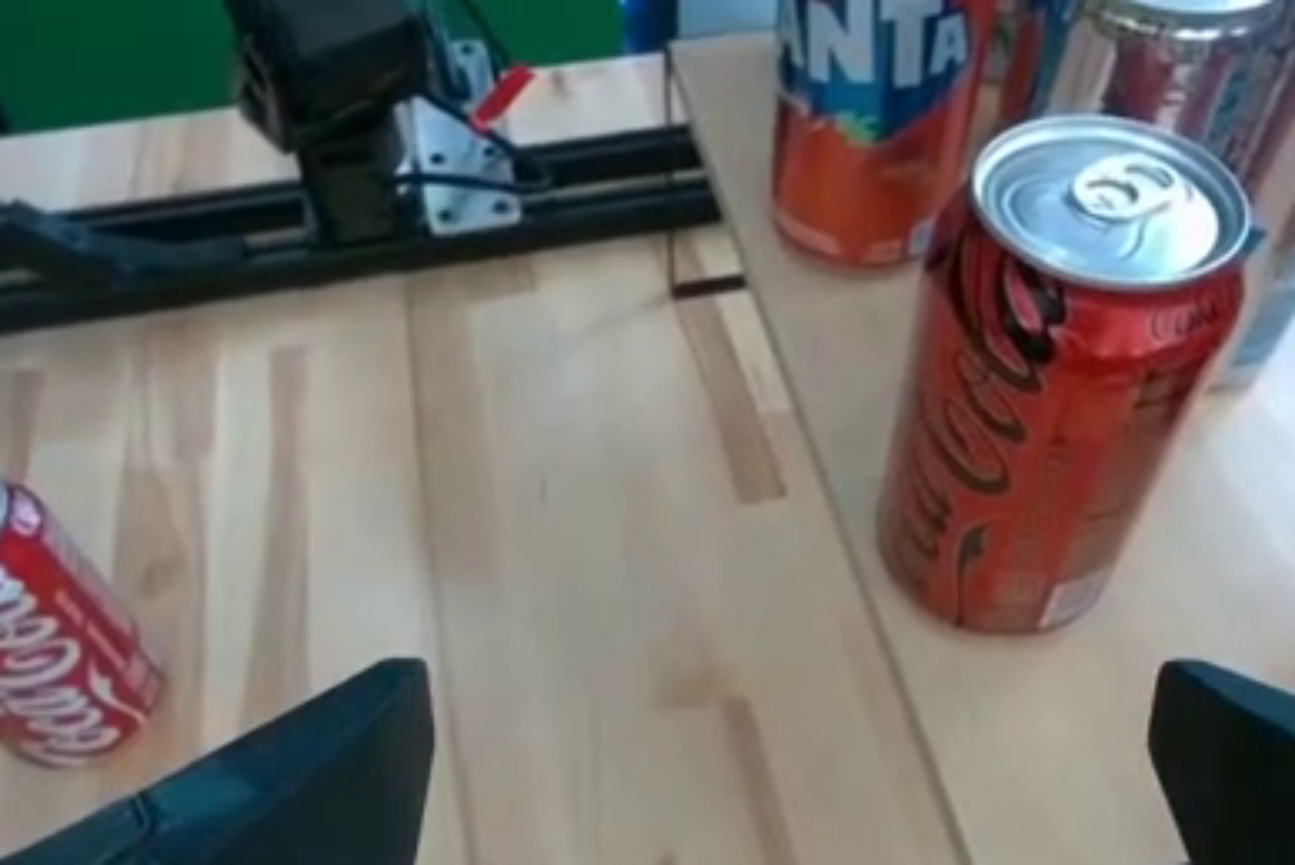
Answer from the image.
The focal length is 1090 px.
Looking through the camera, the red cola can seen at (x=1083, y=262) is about 20 cm away.
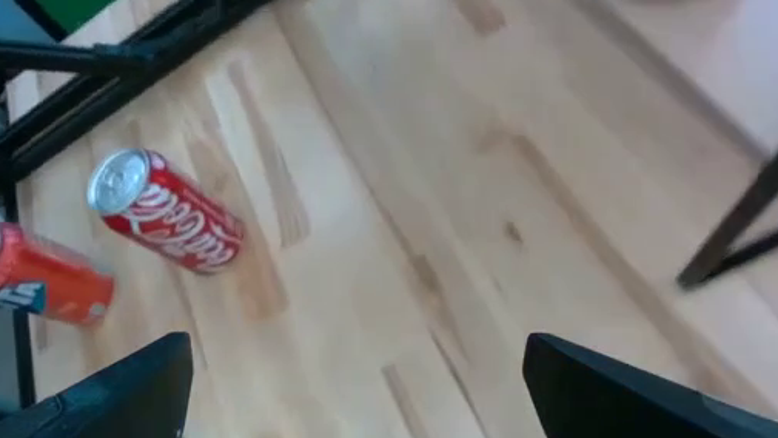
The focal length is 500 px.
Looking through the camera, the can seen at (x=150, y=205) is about 34 cm away.
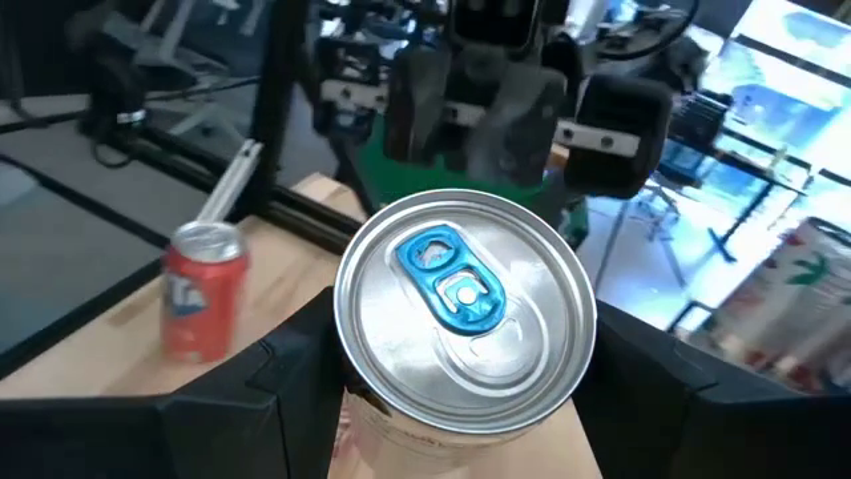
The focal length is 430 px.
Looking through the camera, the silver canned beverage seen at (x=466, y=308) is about 9 cm away.
